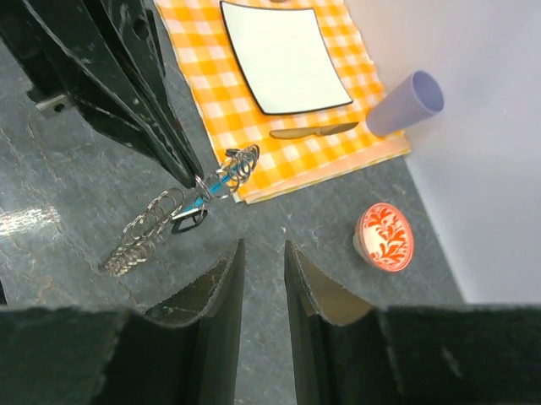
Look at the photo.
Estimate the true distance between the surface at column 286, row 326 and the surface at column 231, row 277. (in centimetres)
approximately 40.6cm
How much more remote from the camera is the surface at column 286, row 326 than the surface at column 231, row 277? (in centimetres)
approximately 37.4cm
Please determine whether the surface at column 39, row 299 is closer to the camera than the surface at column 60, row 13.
no
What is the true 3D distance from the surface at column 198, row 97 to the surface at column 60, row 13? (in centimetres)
approximately 37.8cm
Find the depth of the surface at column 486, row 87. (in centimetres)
approximately 57.5cm
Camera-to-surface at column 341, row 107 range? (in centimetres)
approximately 65.0cm
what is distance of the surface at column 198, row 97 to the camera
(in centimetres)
approximately 50.3cm
